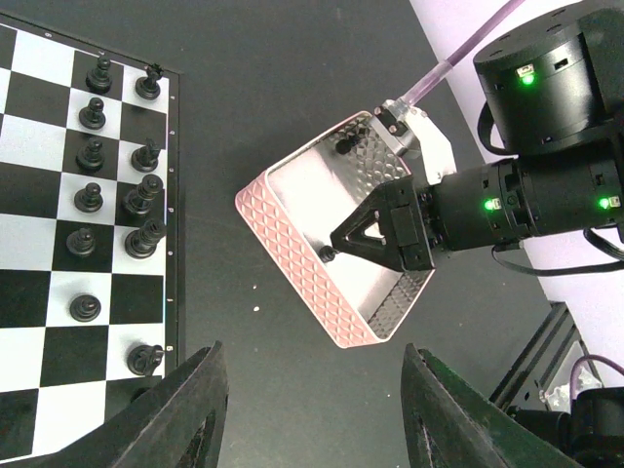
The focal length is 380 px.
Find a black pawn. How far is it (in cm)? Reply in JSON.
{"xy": [92, 117], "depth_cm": 24.8}
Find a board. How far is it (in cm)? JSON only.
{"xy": [68, 380], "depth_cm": 20.8}
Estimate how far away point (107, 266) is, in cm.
23.5
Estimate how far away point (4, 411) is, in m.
0.189
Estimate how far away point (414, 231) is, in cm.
25.4
